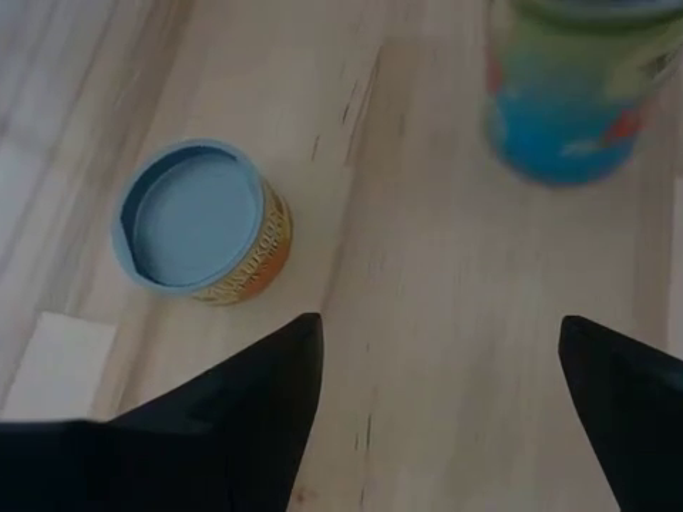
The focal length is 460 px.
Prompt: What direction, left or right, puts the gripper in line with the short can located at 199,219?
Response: left

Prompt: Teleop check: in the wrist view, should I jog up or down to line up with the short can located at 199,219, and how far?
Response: up by 8 mm

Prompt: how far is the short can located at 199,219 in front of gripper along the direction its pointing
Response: 83 mm

